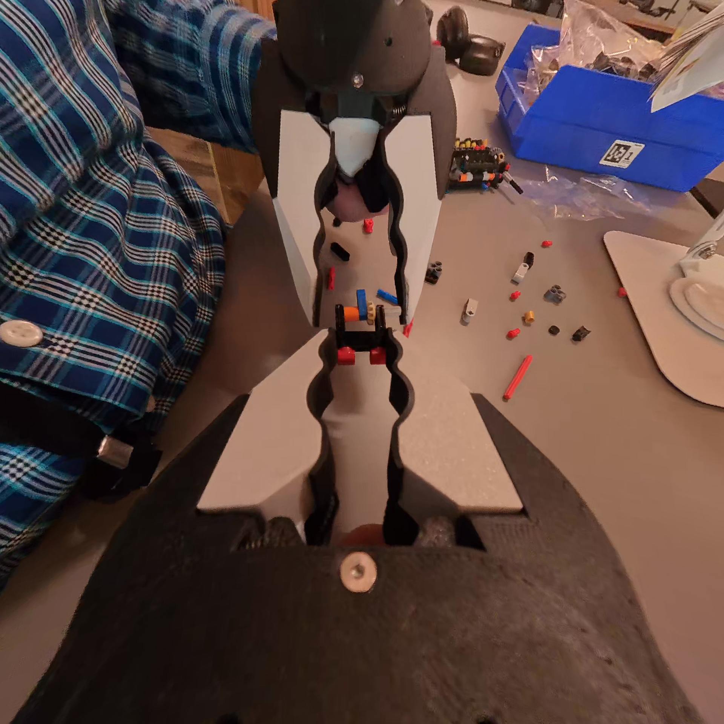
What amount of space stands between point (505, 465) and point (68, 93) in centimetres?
19.1

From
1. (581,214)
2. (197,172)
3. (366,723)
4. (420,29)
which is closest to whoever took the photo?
(366,723)

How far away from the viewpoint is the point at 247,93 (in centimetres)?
21.8

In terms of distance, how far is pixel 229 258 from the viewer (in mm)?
249

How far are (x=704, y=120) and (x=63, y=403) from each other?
2.166 feet

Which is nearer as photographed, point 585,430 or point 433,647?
point 433,647

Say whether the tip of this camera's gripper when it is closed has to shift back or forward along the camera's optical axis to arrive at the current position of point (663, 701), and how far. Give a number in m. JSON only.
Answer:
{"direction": "back", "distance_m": 0.112}

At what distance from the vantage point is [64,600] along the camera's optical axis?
127 mm

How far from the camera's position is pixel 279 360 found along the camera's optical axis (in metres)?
0.204

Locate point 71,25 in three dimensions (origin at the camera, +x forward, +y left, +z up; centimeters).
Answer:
(11.5, 11.0, 12.8)

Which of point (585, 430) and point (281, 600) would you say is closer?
point (281, 600)

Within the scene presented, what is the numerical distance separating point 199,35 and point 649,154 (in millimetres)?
542

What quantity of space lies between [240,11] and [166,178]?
129mm

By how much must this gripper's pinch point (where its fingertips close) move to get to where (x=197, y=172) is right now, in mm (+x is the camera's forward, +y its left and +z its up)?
(1527, 913, 1033)

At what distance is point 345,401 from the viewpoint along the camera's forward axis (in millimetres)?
195

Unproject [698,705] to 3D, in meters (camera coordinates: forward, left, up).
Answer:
(0.136, -0.151, -0.154)

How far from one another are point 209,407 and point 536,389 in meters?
0.220

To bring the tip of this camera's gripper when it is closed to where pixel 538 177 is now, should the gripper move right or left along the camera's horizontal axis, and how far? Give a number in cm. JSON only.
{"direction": "right", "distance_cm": 23.9}

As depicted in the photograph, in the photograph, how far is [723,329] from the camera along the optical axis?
0.273 m

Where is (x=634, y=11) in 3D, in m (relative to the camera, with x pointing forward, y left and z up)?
(3.026, -2.717, 3.491)

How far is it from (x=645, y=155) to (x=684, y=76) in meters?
0.109

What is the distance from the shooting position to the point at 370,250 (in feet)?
0.922

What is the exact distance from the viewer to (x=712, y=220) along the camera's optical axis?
16.23 inches

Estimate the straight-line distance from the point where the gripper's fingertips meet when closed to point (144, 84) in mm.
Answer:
274

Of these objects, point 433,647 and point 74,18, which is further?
point 74,18

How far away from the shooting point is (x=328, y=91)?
14.3 cm

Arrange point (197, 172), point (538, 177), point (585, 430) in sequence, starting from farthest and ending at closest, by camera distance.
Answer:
point (197, 172) → point (538, 177) → point (585, 430)
